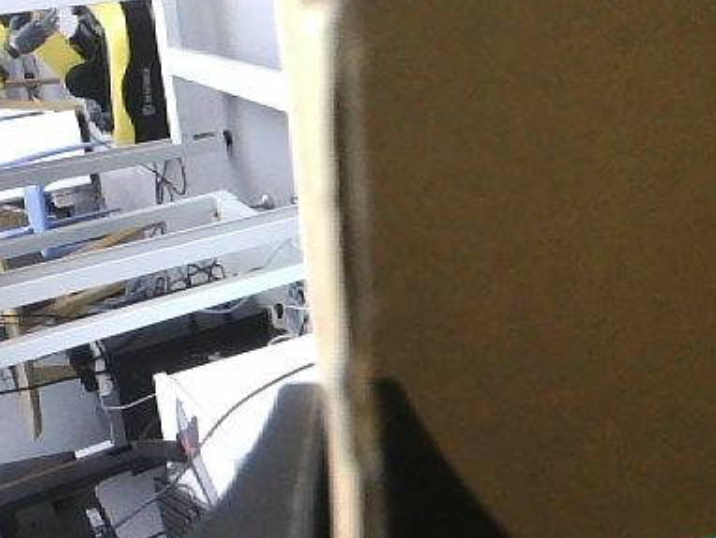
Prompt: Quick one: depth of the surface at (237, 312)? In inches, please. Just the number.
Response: 91.9

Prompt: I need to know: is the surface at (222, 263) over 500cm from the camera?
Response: No

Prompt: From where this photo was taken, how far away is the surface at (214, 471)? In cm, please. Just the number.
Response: 172.6

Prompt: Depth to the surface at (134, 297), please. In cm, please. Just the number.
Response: 236.8

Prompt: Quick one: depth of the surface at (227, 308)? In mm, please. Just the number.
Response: 2338

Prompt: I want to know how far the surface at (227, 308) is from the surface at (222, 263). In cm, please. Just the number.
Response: 16.1

